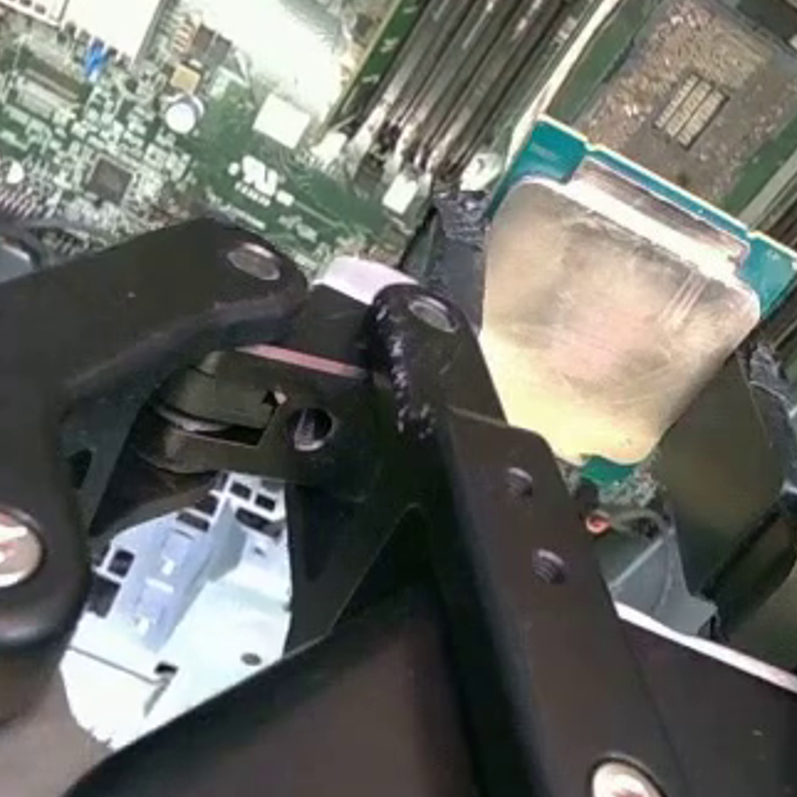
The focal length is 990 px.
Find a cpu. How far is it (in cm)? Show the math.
Pixel: (612, 290)
Edge pixels: (484, 246), (709, 371)
Size in pixels = √((709 - 484)² + (371 - 246)²) = 257 px
Actual size ≈ 4.0 cm
Depth = focal length · actual size / size in pixels = 990 · 4.0 / 257 = 15.4 cm
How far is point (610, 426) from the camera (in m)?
0.157
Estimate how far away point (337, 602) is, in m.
0.096
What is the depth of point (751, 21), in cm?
26.1
